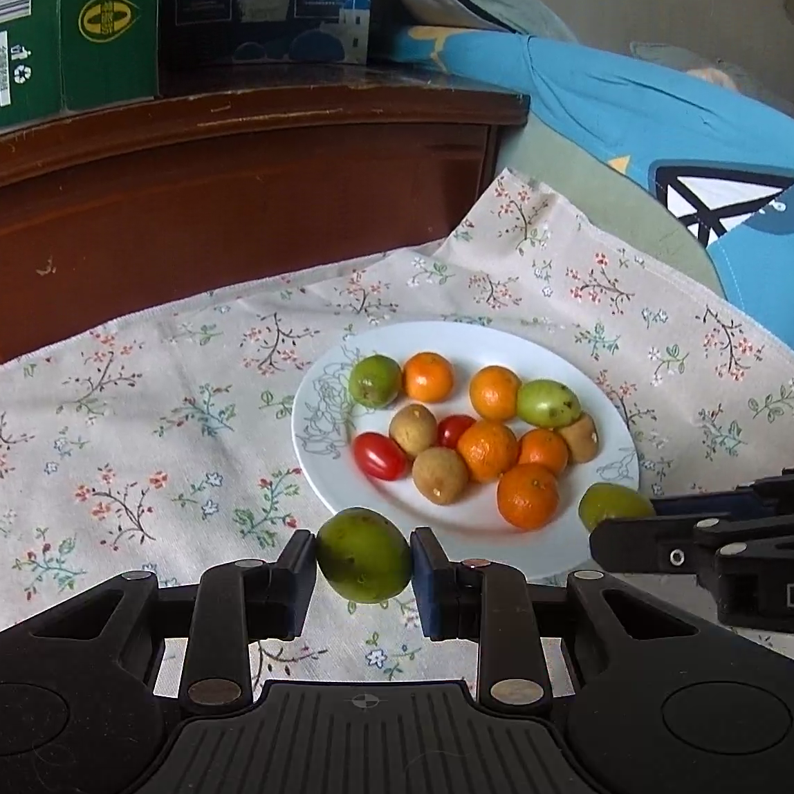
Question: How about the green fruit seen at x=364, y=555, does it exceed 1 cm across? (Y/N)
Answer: Y.

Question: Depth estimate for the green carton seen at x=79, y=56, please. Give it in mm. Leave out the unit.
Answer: 207

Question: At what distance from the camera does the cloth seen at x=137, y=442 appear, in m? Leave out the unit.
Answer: 0.28

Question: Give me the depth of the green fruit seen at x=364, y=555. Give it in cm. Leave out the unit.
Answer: 14

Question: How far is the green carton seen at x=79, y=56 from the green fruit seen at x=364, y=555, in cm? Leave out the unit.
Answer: 30

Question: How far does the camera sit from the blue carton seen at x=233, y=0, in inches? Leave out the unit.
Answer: 16

